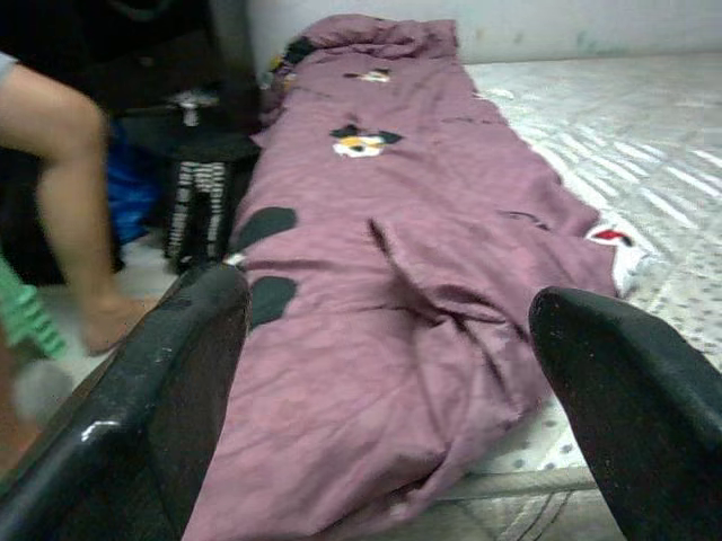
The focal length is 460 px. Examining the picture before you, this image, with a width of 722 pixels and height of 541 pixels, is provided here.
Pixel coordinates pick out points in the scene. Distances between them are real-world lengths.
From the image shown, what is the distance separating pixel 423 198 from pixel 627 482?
1.699 ft

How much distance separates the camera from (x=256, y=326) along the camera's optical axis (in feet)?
1.209

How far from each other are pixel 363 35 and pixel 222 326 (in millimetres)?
1395

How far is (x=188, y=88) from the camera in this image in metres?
1.086

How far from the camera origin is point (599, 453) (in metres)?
0.079

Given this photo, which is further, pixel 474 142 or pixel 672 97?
pixel 672 97

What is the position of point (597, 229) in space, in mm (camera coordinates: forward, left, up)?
(479, -246, 40)

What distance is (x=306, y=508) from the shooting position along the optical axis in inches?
9.16

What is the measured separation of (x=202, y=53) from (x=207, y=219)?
0.378m

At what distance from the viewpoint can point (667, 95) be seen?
3.357ft

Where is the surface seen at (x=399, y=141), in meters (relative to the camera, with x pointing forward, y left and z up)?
(0.760, -0.061, 0.209)

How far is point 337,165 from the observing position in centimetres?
69.5

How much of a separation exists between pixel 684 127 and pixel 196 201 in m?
1.019

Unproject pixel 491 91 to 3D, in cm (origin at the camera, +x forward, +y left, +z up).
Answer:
(110.8, -31.1, 42.5)

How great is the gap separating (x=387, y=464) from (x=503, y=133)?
2.193 ft

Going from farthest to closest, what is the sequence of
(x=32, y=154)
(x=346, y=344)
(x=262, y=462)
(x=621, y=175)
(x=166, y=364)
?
(x=32, y=154), (x=621, y=175), (x=346, y=344), (x=262, y=462), (x=166, y=364)

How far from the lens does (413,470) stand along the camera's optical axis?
9.20 inches

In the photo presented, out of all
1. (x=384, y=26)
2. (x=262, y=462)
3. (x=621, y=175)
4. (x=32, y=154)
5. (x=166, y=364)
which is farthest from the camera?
(x=384, y=26)

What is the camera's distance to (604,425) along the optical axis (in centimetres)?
7.7

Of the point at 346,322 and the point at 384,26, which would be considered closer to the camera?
the point at 346,322

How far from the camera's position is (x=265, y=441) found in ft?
0.864

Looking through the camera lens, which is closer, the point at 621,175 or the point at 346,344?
the point at 346,344

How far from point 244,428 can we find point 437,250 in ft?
0.544
